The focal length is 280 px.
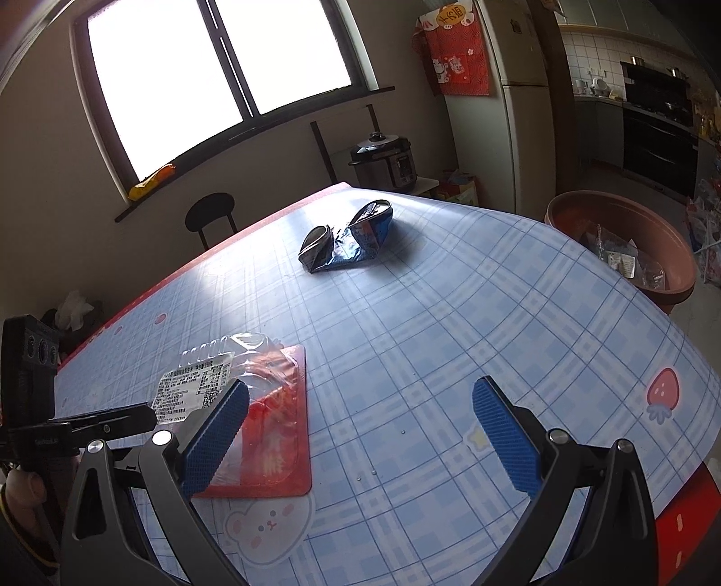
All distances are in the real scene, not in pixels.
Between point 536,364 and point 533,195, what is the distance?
1.573m

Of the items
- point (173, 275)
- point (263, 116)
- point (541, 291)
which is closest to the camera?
point (541, 291)

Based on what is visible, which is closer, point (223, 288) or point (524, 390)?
point (524, 390)

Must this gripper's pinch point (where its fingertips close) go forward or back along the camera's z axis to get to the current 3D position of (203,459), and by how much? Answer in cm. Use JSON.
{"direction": "back", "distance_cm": 6.2}

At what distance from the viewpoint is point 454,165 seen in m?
1.634

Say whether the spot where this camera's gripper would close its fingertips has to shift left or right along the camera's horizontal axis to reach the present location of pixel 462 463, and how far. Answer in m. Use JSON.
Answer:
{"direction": "right", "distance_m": 0.054}

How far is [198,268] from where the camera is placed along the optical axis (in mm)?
453

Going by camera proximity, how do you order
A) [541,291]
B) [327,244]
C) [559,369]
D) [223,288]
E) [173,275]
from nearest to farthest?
[559,369]
[541,291]
[327,244]
[223,288]
[173,275]

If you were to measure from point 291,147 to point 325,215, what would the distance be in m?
1.011

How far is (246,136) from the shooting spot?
1045mm

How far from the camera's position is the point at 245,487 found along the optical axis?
0.140 m

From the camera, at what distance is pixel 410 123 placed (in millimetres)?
1372

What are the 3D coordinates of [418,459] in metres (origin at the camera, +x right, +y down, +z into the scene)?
(0.033, 0.087, 0.132)

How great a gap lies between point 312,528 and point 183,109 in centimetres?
156.8

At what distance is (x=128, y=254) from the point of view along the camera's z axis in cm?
97.5

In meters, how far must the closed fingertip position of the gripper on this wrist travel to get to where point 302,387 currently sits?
0.080

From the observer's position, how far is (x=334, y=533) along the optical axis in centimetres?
11.0

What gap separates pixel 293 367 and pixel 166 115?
4.807ft

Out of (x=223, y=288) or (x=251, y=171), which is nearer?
(x=223, y=288)

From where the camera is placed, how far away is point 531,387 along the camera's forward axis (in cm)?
13.5

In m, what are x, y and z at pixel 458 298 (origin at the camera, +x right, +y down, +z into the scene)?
(0.077, -0.002, 0.204)

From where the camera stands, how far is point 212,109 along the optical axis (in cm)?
99.5

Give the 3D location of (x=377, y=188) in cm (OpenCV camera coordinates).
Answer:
(8.4, -48.8, 114.8)

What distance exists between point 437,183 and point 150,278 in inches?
58.40

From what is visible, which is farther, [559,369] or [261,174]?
[261,174]

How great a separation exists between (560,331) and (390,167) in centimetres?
108.3

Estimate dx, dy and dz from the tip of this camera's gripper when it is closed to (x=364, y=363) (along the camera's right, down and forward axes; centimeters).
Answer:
(0.3, 0.8, 6.6)
